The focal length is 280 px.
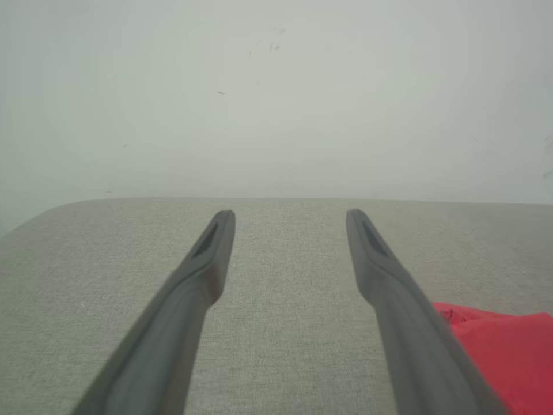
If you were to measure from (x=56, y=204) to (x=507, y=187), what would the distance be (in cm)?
113.8

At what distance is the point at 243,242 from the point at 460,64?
0.589m

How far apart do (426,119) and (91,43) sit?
70.8 centimetres

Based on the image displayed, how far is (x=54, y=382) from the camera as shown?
0.218m

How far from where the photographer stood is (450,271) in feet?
1.050

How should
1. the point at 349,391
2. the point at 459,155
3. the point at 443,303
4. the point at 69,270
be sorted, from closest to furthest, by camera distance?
the point at 349,391, the point at 443,303, the point at 69,270, the point at 459,155

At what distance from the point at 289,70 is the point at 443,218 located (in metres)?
0.407

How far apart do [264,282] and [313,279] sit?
0.053 meters

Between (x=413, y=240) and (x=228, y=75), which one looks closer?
(x=413, y=240)

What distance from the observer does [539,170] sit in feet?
2.187

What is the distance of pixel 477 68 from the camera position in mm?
557

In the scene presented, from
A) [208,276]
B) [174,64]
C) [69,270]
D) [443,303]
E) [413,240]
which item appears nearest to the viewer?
[208,276]

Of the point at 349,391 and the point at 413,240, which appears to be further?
the point at 413,240

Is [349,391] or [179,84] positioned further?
[179,84]

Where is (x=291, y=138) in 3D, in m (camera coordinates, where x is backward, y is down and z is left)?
(-0.626, -0.156, -0.034)

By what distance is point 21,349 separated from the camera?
9.53 inches

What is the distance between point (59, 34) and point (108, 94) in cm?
13.2

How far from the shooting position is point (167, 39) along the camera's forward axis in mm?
542

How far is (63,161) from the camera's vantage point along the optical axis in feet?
2.141

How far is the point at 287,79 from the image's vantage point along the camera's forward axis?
0.571 metres

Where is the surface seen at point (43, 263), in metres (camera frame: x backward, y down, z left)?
(-0.341, 0.064, 0.269)

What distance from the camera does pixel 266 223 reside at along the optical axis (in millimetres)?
418

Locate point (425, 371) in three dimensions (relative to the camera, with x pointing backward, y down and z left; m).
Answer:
(-0.053, 0.032, -0.029)
